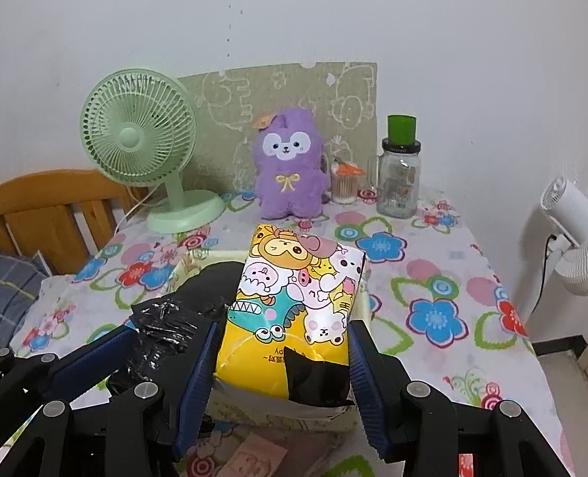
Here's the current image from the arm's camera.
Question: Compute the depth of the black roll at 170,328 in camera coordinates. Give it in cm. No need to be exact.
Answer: 13

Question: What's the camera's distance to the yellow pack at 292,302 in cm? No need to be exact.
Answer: 12

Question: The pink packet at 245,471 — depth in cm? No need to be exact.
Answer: 22

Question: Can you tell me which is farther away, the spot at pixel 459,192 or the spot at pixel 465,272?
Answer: spot at pixel 459,192

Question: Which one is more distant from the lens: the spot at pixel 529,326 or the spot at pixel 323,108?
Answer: spot at pixel 529,326

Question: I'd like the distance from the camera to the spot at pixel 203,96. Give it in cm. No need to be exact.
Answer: 63

